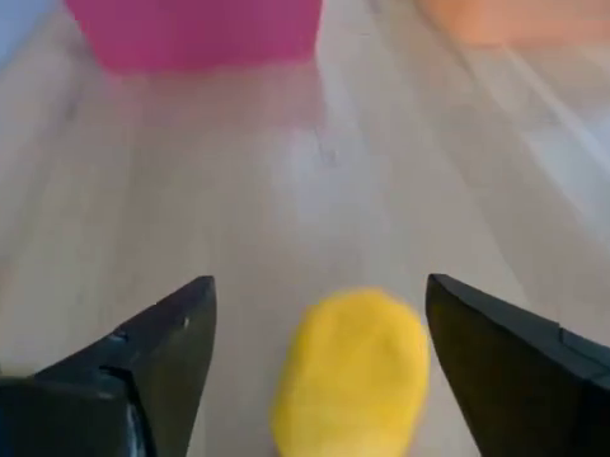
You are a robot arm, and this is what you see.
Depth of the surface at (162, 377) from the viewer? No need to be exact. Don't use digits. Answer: seven centimetres
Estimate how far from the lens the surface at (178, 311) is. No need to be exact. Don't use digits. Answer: eight centimetres
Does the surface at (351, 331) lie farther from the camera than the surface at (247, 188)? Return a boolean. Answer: false
